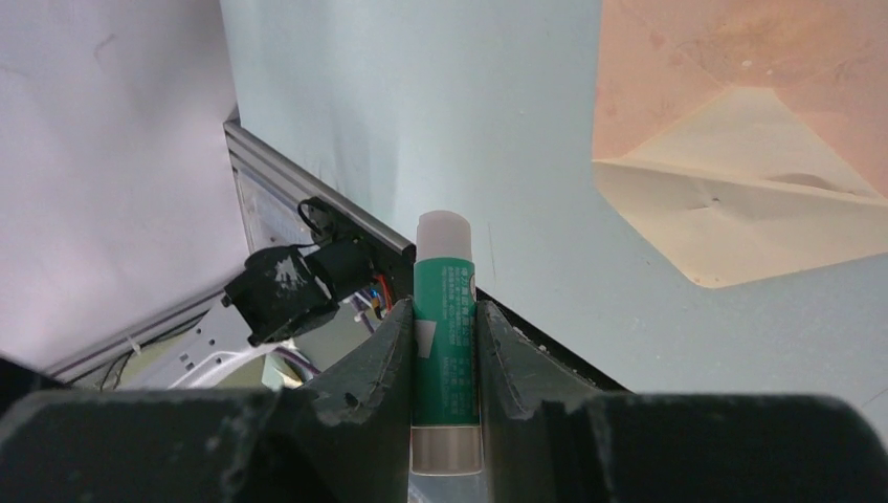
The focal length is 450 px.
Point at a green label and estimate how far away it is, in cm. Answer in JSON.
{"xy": [445, 390], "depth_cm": 12.1}
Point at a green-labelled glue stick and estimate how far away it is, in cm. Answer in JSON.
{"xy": [445, 447], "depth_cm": 11.5}
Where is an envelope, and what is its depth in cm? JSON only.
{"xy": [741, 136], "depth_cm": 22.8}
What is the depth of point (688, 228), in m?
0.265
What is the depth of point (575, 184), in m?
0.307
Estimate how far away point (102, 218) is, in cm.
57.6
